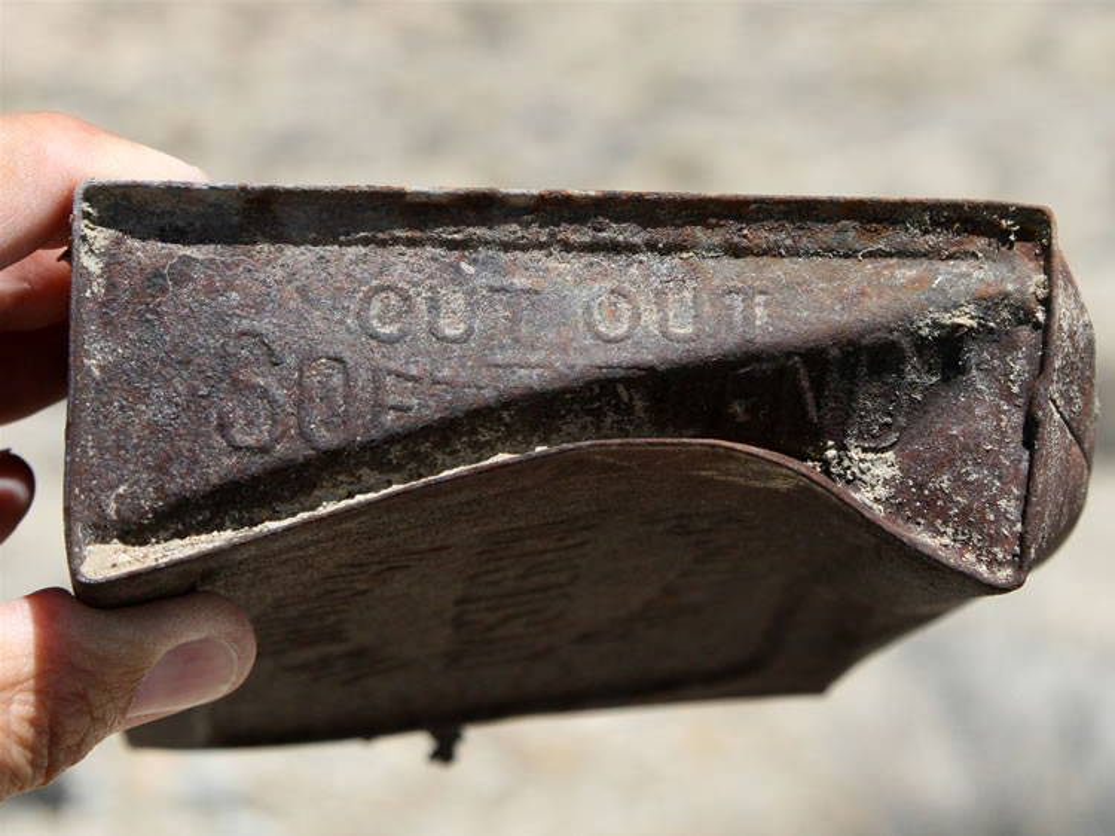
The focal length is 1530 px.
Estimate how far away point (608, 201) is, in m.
0.219
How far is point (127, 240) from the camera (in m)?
0.217
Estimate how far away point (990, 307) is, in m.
0.225
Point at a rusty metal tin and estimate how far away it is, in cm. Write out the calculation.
Location: (558, 436)
Edges: (67, 451), (1093, 421)
Apparent size = √((1093 - 67)² + (451 - 421)²) = 1026 px
Physical size ≈ 15.0 cm
Depth = focal length × physical size / apparent size = 1530 × 15.0 / 1026 = 22.4 cm
